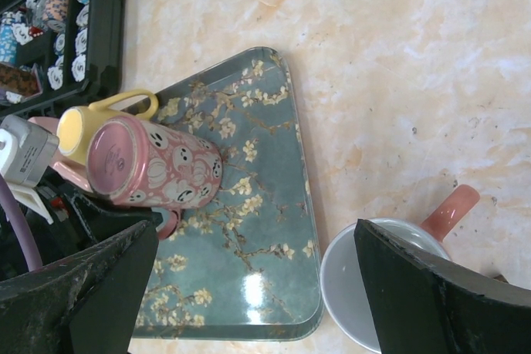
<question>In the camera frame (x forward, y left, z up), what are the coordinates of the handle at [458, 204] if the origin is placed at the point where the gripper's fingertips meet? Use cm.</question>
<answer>(5.4, -12.3, 0.6)</answer>
